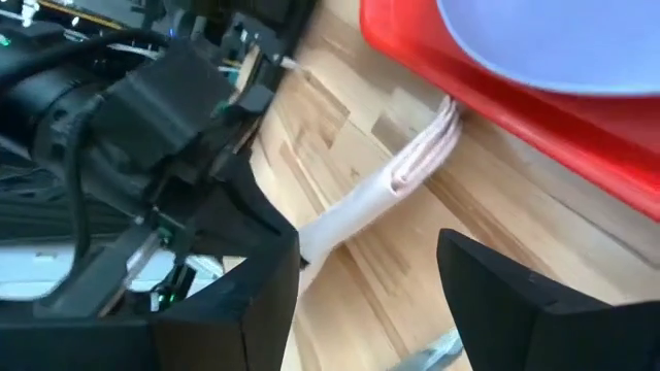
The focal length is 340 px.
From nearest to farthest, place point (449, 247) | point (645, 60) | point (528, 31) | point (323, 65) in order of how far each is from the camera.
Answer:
point (449, 247) < point (645, 60) < point (528, 31) < point (323, 65)

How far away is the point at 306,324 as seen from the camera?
1.041 feet

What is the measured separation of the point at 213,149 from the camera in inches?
7.92

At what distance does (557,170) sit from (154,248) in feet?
0.692

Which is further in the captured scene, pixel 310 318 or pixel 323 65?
pixel 323 65

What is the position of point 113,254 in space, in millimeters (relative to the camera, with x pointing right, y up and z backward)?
(-99, -30, -149)

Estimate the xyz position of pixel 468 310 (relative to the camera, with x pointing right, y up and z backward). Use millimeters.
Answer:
(33, -31, -83)

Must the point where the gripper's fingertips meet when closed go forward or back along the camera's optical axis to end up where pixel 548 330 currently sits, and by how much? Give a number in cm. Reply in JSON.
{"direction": "back", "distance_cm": 5.3}

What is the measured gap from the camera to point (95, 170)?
0.168m

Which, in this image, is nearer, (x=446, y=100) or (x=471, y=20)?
(x=471, y=20)

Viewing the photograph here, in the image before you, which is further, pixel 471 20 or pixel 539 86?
pixel 471 20

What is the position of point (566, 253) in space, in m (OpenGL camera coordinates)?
(0.113, -0.032, -0.161)

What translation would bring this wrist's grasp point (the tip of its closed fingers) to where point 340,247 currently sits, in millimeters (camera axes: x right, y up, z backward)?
(-5, -36, -189)

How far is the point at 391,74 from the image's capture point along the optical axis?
0.286 meters

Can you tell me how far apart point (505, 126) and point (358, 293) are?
0.167 m

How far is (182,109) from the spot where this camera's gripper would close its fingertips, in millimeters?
96

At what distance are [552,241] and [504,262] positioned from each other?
112mm

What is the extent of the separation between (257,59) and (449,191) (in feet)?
1.301

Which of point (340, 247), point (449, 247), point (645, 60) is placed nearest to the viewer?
point (449, 247)

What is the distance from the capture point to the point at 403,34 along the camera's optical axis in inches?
10.93

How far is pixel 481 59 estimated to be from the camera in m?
0.175

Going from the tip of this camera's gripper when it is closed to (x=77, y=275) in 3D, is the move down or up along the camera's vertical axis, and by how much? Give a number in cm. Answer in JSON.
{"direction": "down", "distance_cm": 1.9}

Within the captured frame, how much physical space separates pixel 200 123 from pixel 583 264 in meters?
0.186

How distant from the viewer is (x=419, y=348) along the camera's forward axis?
0.216m

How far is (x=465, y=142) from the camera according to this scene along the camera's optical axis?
217mm

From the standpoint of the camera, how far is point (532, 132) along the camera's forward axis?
0.164m

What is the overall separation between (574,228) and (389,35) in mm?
200
